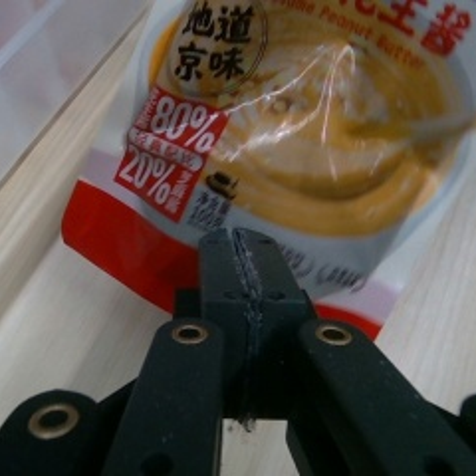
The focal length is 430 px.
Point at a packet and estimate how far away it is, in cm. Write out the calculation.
Location: (300, 125)
Edges: (132, 59), (452, 200)
Size in pixels = sqrt((452 - 132)**2 + (200 - 59)**2) = 350 px
Physical size ~ 9.2 cm
Depth = focal length * physical size / size in pixels = 430 * 9.2 / 350 = 11.3 cm
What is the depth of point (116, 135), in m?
0.105
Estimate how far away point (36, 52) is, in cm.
13.8
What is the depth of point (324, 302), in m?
0.101
